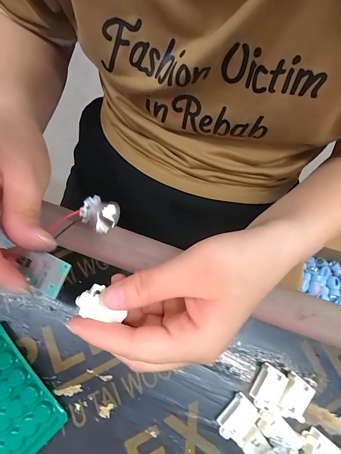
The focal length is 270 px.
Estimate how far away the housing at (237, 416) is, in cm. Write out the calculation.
Edges: (248, 399), (224, 438)
Physical size ≈ 3.3 cm
Apparent size = √((248 - 224)² + (438 - 399)²) = 46 px
Depth = focal length · physical size / apparent size = 270 · 3.3 / 46 = 19.4 cm
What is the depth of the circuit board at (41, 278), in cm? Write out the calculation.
Edges: (18, 260), (64, 282)
Physical size ≈ 2.7 cm
Apparent size = √((64 - 18)² + (282 - 260)²) = 51 px
Depth = focal length · physical size / apparent size = 270 · 2.7 / 51 = 14.3 cm
